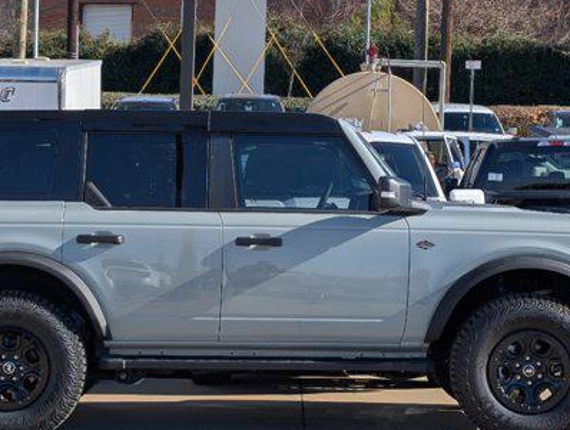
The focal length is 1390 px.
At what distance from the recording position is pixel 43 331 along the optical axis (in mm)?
8339

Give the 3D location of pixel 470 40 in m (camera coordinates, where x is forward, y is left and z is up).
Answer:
(47.23, -6.30, 5.91)

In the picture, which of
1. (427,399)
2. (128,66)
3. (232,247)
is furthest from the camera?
(128,66)

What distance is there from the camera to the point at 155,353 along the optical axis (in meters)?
8.49

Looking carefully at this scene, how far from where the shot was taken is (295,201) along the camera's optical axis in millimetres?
8622

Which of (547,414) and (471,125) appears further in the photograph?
(471,125)

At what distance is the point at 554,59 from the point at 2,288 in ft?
130

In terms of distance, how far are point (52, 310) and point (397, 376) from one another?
2298 millimetres

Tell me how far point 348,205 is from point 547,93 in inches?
1531

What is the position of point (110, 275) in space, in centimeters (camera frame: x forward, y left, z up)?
(836, 105, -37)

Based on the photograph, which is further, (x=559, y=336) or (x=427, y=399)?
(x=427, y=399)

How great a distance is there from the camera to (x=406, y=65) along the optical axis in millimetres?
24768

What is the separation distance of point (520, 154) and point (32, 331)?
732 centimetres

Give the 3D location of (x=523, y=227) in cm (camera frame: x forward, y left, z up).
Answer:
(850, -145, -7)

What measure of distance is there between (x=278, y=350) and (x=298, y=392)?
2193 mm

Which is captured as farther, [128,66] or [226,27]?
[128,66]

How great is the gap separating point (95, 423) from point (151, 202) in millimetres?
1757

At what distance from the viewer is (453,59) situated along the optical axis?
46.9 m

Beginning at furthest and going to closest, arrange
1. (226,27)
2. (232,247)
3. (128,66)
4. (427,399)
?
(128,66) > (226,27) > (427,399) > (232,247)

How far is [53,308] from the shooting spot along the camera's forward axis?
8455 millimetres

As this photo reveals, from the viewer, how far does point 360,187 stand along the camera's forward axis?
8631mm

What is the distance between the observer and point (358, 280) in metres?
8.41

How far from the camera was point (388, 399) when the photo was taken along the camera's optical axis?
10.2 metres
